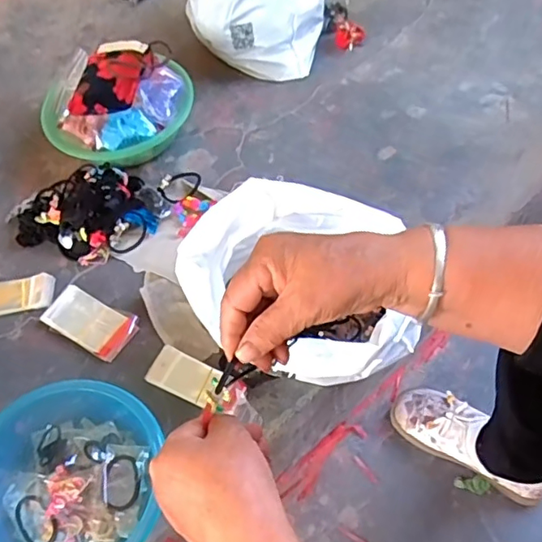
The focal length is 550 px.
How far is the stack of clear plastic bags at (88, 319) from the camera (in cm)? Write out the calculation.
Opposite edges: (55, 298), (127, 343)
Real size ≈ 11.7 cm
Size in the image = √((127 − 55)² + (343 − 298)²) = 85 px
Depth = focal length × real size / size in the image = 550 × 11.7 / 85 = 75.7 cm
